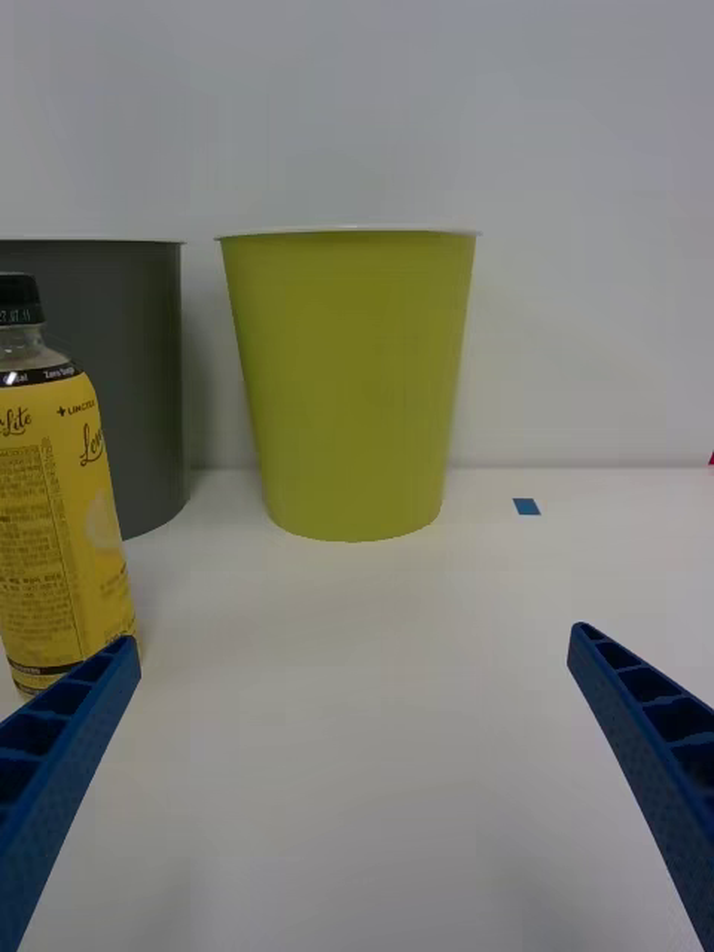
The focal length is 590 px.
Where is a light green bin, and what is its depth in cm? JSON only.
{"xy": [351, 381], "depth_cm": 41.4}
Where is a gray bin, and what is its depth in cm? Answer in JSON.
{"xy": [112, 381], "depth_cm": 42.2}
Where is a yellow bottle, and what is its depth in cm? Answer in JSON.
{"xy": [58, 513], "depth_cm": 25.7}
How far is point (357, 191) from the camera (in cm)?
53.2
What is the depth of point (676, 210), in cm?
53.0
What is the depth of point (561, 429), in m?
0.614
